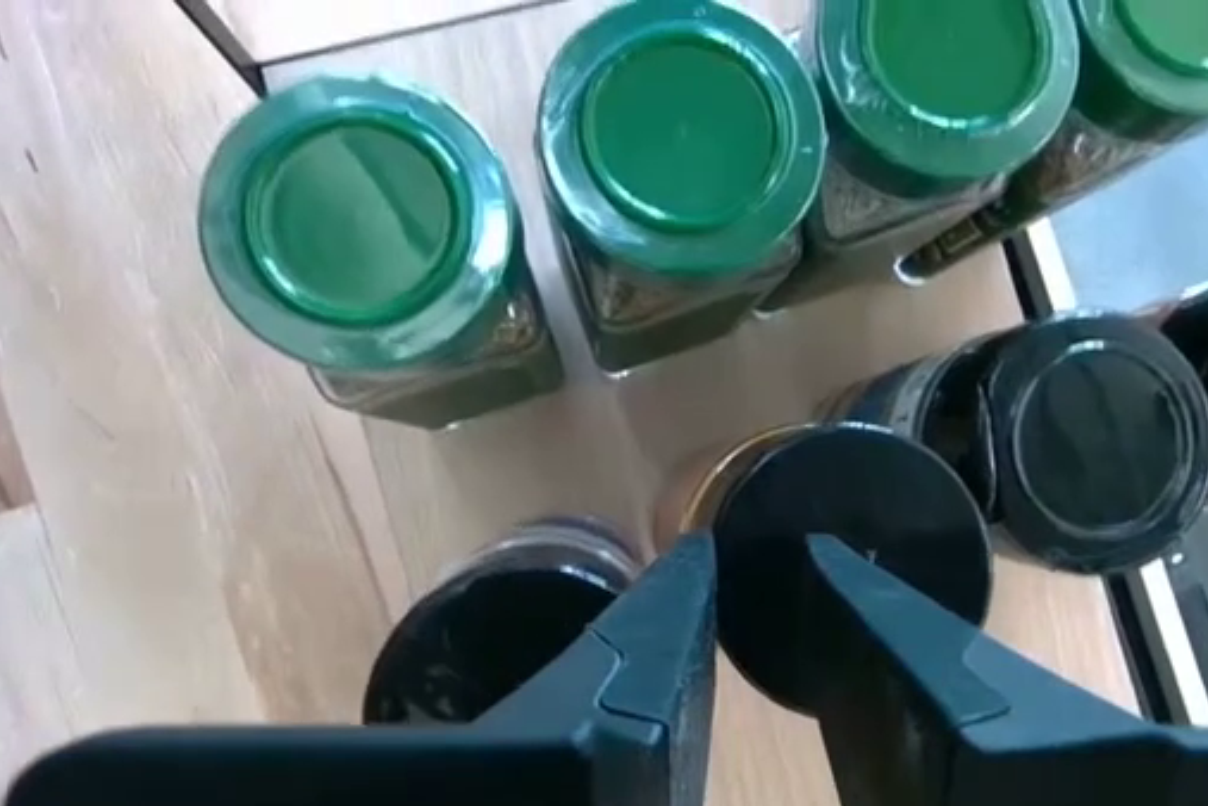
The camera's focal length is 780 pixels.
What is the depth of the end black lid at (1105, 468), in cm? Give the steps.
Physical size ≈ 4.1 cm
Opposite edges: (1092, 316), (1114, 570)
Apparent size = √((1114 − 1092)² + (570 − 316)²) = 255 px
Depth = focal length × physical size / apparent size = 780 × 4.1 / 255 = 12.5 cm
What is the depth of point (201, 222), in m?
0.109
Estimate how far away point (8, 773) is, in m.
0.238
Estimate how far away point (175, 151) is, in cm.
25.2
